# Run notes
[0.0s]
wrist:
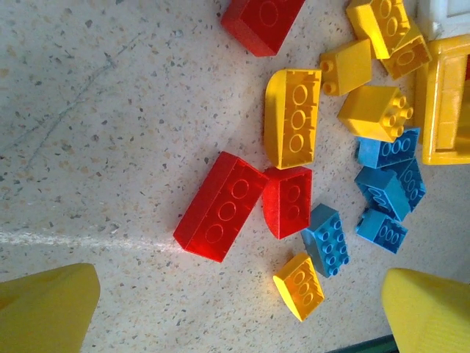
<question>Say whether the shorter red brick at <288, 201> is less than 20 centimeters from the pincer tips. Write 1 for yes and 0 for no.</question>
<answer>1</answer>
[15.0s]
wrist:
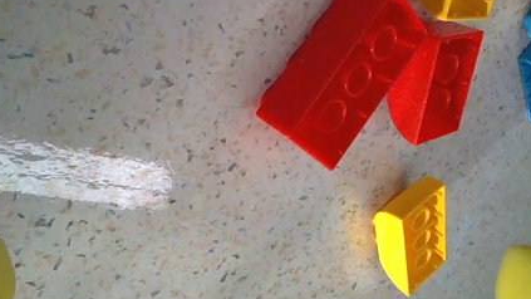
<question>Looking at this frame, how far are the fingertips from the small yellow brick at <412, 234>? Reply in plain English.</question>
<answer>17.2 centimeters, roughly.</answer>
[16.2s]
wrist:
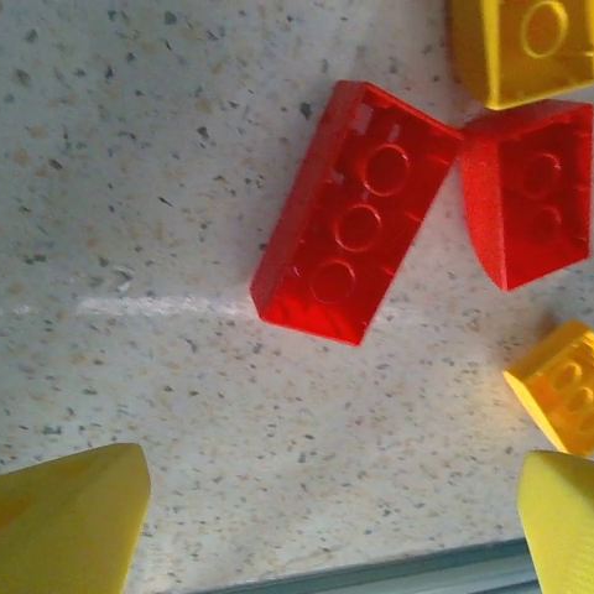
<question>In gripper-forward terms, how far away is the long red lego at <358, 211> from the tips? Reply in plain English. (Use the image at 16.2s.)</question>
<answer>5.2 centimeters along the approach axis.</answer>
